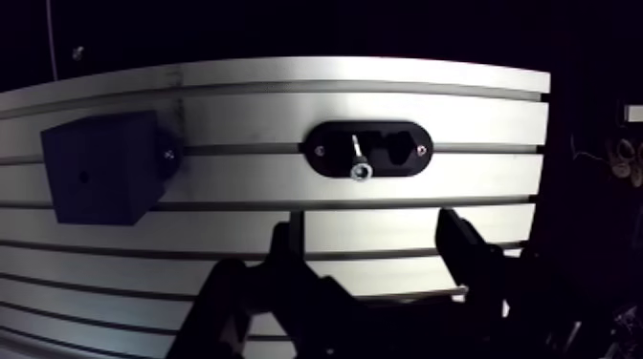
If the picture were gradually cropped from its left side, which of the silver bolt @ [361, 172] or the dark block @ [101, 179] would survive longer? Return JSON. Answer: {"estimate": "the silver bolt"}
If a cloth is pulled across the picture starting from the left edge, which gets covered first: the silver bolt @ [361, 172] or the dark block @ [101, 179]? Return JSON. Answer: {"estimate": "the dark block"}
